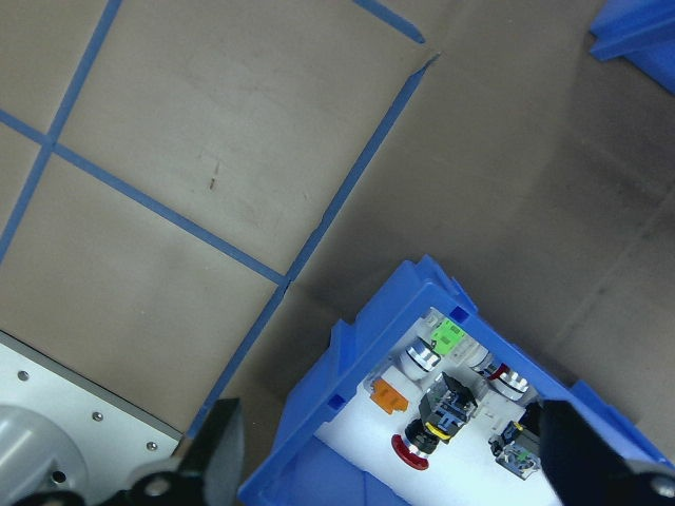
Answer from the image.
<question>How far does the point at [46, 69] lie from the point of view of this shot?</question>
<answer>41.4 cm</answer>
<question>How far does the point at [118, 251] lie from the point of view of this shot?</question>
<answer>44.8 cm</answer>
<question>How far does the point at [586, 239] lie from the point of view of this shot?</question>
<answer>42.6 cm</answer>
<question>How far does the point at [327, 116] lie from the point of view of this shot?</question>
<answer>41.3 cm</answer>
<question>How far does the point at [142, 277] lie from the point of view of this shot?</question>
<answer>45.3 cm</answer>
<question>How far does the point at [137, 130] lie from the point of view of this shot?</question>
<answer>42.2 cm</answer>
